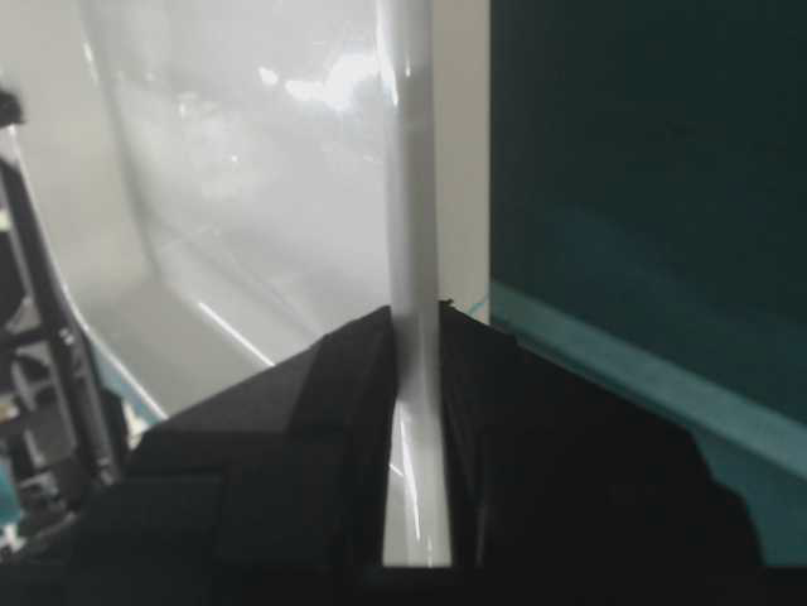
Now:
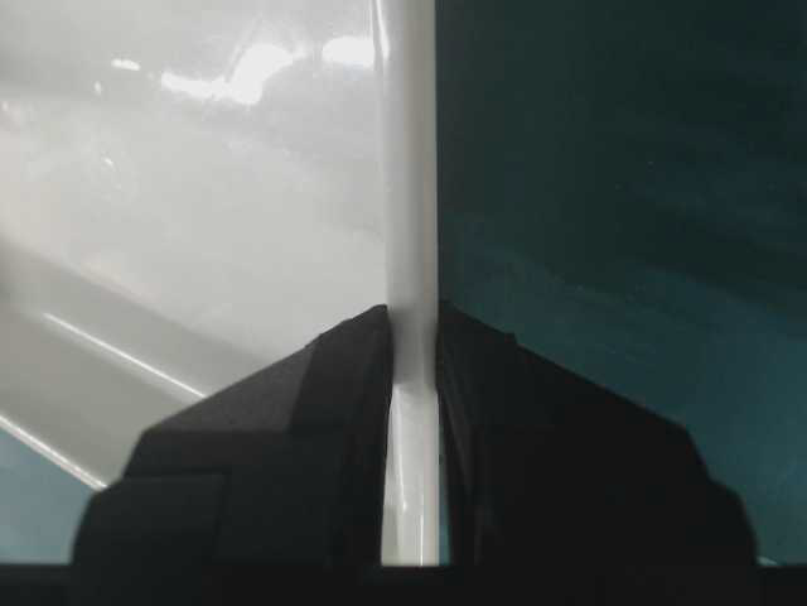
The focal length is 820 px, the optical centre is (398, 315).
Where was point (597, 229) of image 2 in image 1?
[748, 64]
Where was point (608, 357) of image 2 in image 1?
[751, 227]
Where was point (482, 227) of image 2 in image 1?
[628, 75]
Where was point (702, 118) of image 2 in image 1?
out of view
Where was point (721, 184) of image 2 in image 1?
out of view
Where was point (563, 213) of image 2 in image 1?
[712, 49]
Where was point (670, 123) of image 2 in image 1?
out of view
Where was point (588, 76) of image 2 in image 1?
out of view
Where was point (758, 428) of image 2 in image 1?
out of view
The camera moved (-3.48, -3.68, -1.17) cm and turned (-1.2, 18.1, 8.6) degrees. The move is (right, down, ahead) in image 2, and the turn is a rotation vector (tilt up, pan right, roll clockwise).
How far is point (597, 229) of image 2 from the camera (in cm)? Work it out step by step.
In image 1: (748, 64)
Lens distortion: small
With the camera's turn undone = (748, 64) rotated by (1.2, -18.1, -8.6) degrees = (433, 36)
Parallax in y = 36 - 229 = -193 px
Pixels from centre = 36 - 315 = -279 px
Depth = (focal length * move down - pixels from centre * move ahead) / parallax = (820 * (-3.68) - (-279) * (-1.17)) / (-193) = (-3017.6 - 326.43) / (-193) = -3344.03 / (-193) = 17.3 cm
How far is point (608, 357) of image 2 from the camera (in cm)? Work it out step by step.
In image 1: (751, 227)
Lens distortion: small
With the camera's turn undone = (751, 227) rotated by (1.2, -18.1, -8.6) degrees = (457, 187)
Parallax in y = 187 - 357 = -170 px
Pixels from centre = 187 - 315 = -128 px
Depth = (focal length * move down - pixels from centre * move ahead) / parallax = (820 * (-3.68) - (-128) * (-1.17)) / (-170) = (-3017.6 - 149.76) / (-170) = -3167.36 / (-170) = 18.6 cm
